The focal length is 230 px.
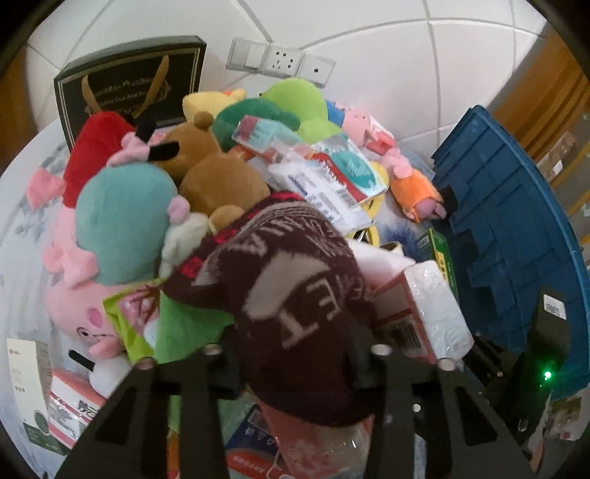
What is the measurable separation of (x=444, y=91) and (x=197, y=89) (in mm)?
723

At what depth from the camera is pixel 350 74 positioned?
449 millimetres

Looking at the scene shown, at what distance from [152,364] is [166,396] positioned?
0.54 inches

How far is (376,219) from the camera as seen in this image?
0.418m

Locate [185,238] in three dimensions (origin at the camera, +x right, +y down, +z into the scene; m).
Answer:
(-0.086, -0.008, 0.166)

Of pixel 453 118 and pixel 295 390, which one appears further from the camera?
pixel 453 118

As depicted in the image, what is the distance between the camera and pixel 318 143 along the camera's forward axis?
0.290 metres

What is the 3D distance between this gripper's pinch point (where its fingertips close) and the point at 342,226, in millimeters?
126

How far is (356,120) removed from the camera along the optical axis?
45.7 cm

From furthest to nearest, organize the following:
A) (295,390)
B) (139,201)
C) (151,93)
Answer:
1. (151,93)
2. (139,201)
3. (295,390)

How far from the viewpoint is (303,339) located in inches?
3.53

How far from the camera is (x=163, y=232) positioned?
160 millimetres

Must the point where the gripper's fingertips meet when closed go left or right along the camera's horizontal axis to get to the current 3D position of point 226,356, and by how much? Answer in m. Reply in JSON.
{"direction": "left", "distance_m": 0.027}

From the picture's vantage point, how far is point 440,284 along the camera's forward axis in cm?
15.5

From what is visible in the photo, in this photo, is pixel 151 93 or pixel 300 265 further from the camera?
pixel 151 93

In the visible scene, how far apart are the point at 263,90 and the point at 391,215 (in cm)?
43.3

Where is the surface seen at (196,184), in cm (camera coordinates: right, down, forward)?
(-9.3, -6.1, 19.5)

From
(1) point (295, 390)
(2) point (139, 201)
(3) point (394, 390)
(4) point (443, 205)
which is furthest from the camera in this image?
(4) point (443, 205)

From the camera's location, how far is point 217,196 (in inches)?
7.71

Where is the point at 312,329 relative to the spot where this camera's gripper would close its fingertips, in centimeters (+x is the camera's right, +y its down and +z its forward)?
(0.8, -0.1, -3.9)

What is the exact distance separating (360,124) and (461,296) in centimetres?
43.7

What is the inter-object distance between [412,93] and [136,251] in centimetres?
76.4

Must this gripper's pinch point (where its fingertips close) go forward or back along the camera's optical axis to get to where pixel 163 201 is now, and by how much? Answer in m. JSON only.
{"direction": "forward", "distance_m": 0.027}

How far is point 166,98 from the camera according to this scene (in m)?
0.296

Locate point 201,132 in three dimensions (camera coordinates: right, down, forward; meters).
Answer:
(-0.110, -0.140, 0.228)

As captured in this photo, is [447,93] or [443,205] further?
[447,93]

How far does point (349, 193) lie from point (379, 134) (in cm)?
41.8
